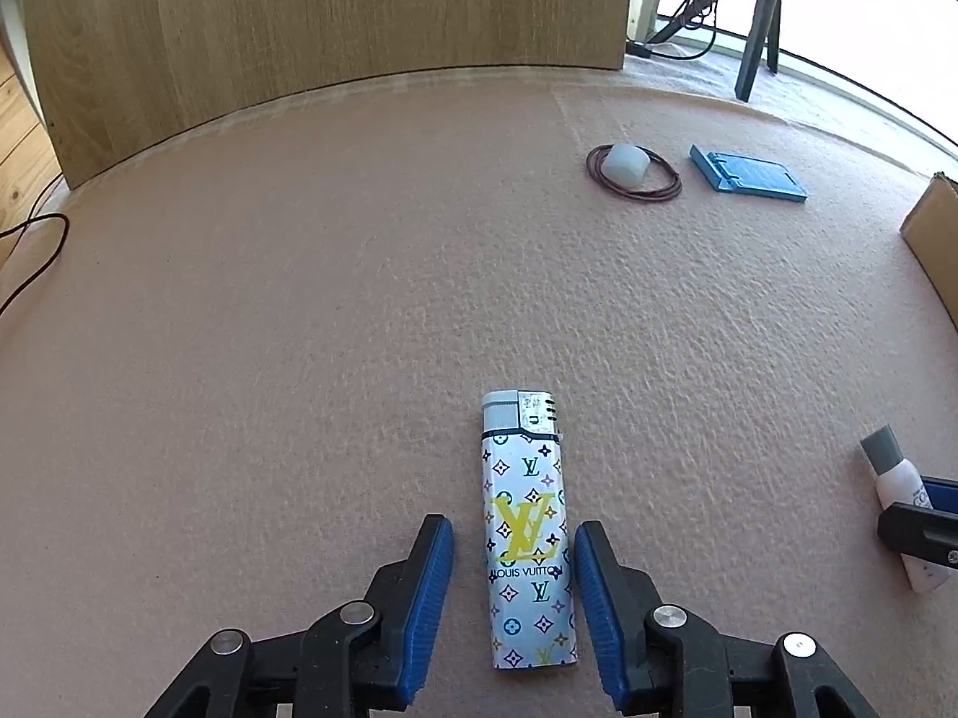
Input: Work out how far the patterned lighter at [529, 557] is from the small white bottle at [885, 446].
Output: 141 mm
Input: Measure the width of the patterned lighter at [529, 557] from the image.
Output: 22 mm
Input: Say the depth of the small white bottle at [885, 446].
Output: 125 mm
